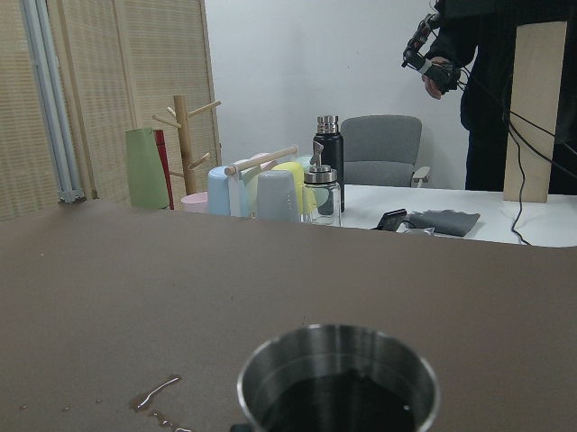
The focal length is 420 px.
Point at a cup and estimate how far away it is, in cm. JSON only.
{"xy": [334, 377], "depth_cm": 12.5}
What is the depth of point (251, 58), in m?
2.61
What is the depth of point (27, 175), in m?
1.25
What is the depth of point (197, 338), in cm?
33.1
